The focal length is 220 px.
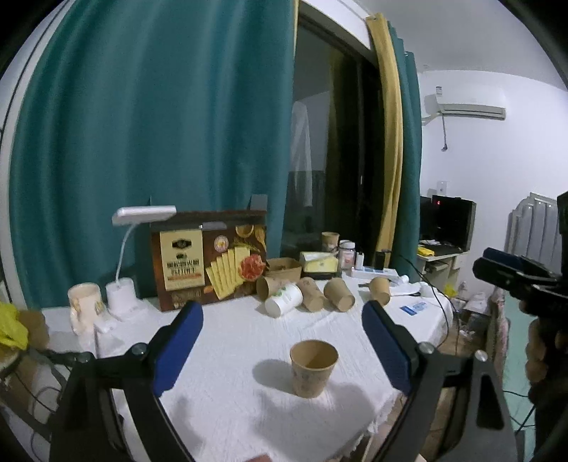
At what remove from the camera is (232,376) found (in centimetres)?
33.1

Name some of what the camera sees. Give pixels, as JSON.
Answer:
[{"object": "air conditioner", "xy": [465, 110]}]

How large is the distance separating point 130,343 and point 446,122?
2.90 m

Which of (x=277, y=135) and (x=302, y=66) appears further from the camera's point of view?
(x=302, y=66)

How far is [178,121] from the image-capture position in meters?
0.51

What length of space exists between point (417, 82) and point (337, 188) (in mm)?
1323

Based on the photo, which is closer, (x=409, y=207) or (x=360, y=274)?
(x=360, y=274)

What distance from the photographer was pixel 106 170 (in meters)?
0.42

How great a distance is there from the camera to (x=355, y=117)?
4.158 feet

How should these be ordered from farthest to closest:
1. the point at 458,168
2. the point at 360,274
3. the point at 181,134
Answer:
the point at 458,168 > the point at 360,274 > the point at 181,134

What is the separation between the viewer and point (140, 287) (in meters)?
0.57

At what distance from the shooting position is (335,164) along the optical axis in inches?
57.13

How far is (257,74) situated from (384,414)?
96.7cm

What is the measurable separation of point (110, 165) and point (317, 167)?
1.42m

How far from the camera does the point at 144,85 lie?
403mm

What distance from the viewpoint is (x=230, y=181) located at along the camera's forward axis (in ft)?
2.27

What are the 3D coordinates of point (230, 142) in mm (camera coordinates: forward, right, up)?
(648, -167, 323)

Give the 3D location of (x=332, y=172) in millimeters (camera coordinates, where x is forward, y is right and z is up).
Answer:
(1484, 365, 496)
